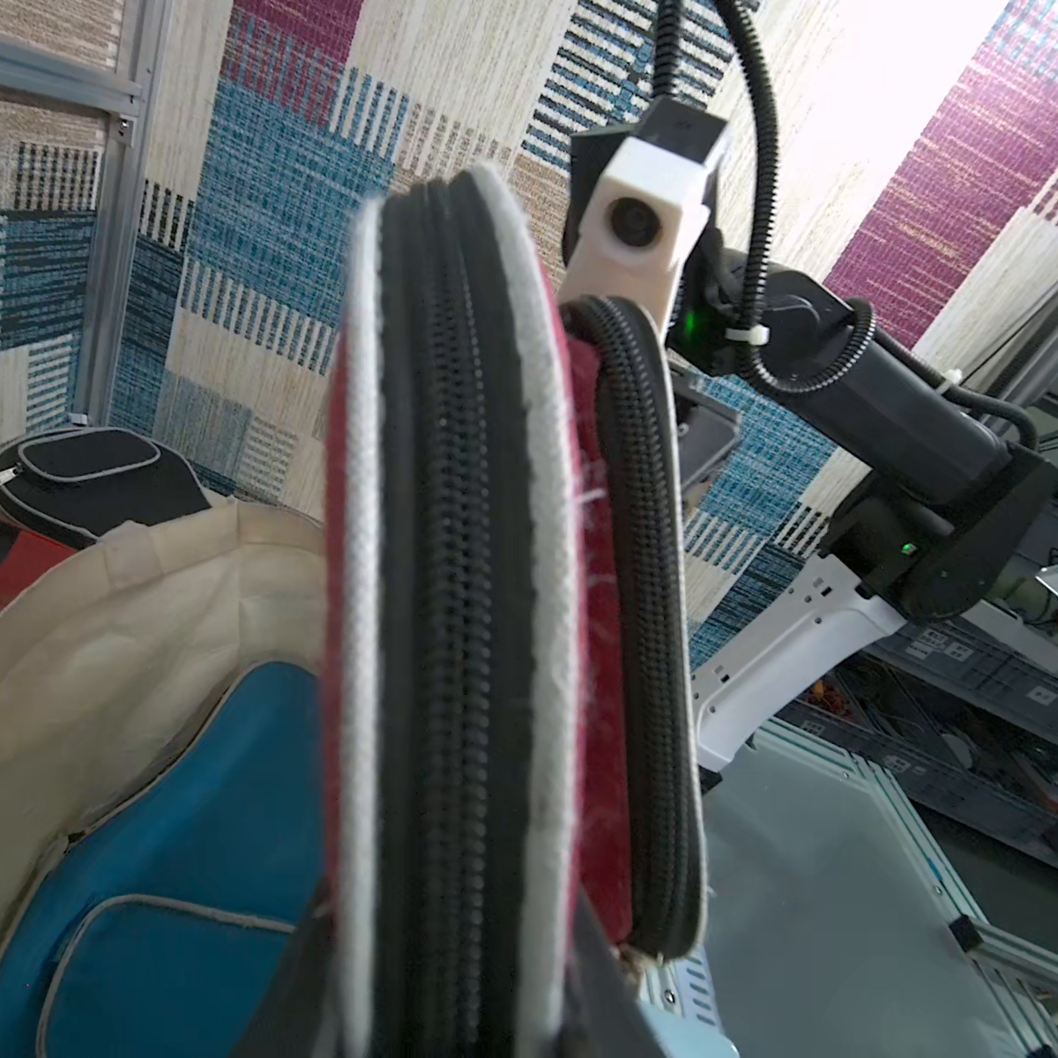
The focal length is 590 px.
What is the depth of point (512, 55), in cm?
59.3
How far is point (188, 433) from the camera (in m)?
0.810
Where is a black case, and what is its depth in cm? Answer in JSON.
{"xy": [78, 482], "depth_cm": 62.5}
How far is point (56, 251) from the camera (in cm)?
65.6
